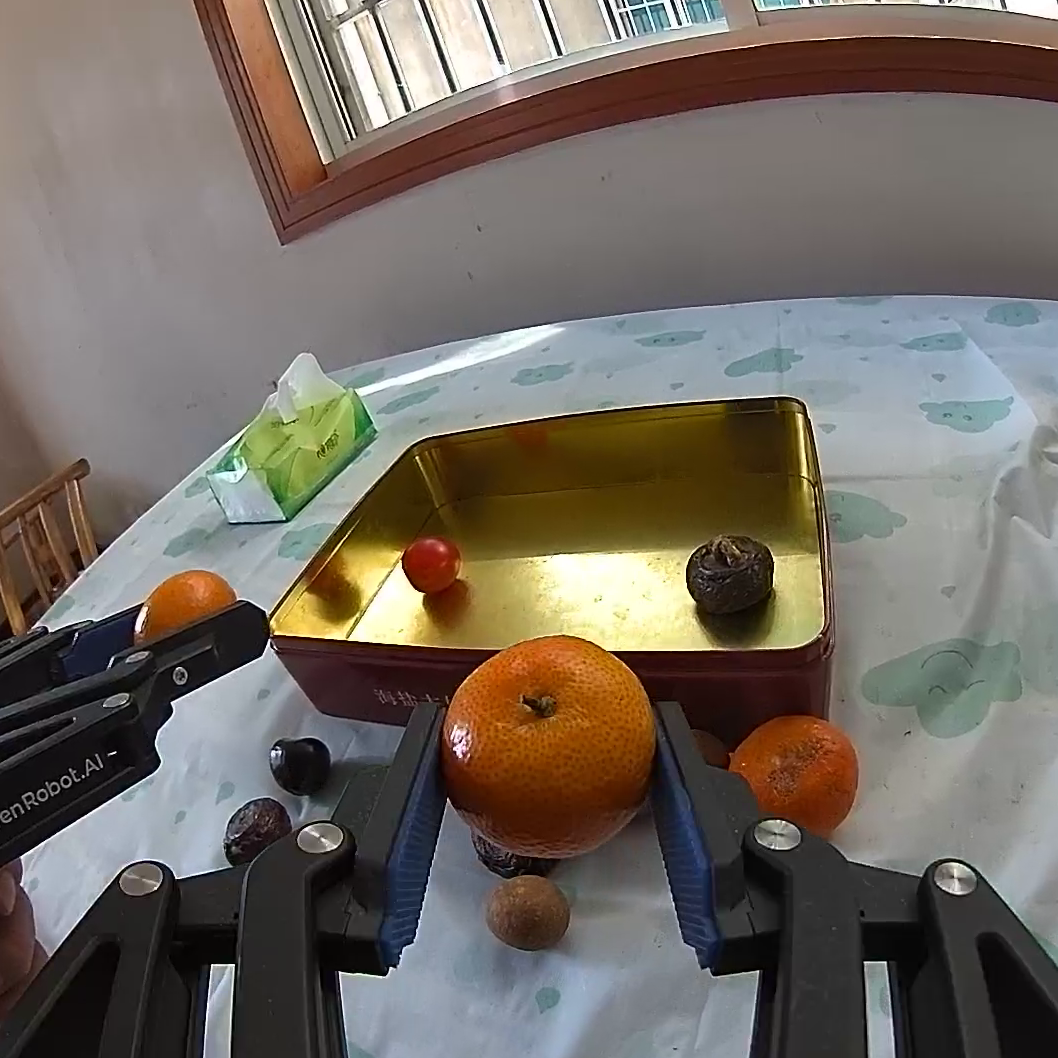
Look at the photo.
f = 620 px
Question: Using only one horizontal arrow key, which one, left or right, walks a crosshair from the dark wrinkled fruit at pixel <730, 571> onto the green tissue pack?
(A) left
(B) right
Answer: A

Question: Would the dark wrinkled fruit at pixel <730, 571> slide through a gap that the green tissue pack only barely fits through?
(A) no
(B) yes
Answer: B

Question: Relative to the dark wrinkled fruit at pixel <730, 571>, does the green tissue pack belong to the foreground or the background of the shot?
(A) the background
(B) the foreground
Answer: A

Question: Suppose the green tissue pack and the dark wrinkled fruit at pixel <730, 571> were aligned directly in front of the lens, one behind the other. Which would be hidden, the green tissue pack or the dark wrinkled fruit at pixel <730, 571>?
(A) the green tissue pack
(B) the dark wrinkled fruit
Answer: A

Question: Two boxes are each made to snugly fit one item, the green tissue pack or the dark wrinkled fruit at pixel <730, 571>. Which box is made for the green tissue pack, the smaller box or the bigger box?
(A) the bigger box
(B) the smaller box
Answer: A

Question: In a photo editor, should I drag the dark wrinkled fruit at pixel <730, 571> right or left to bring it horizontally closer to the green tissue pack?
(A) left
(B) right
Answer: A

